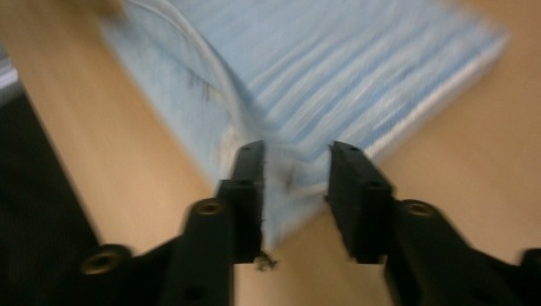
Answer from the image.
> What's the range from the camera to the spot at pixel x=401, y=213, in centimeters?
around 7.0 cm
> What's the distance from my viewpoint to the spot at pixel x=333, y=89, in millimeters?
around 212 mm
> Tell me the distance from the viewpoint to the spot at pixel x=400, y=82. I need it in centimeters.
around 21.1 cm
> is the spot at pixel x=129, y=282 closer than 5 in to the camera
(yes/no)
yes
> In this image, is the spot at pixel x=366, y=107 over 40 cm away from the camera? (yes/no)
no
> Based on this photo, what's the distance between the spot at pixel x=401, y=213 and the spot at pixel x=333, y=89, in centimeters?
around 15.6 cm
